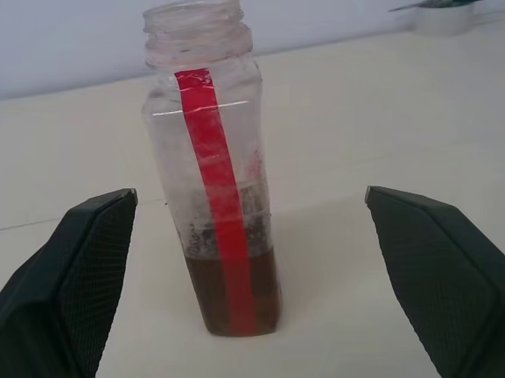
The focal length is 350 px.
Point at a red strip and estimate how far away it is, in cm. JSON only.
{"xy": [202, 117], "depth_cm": 12.6}
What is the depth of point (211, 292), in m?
0.169
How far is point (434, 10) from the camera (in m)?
0.553
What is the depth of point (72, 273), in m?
0.061
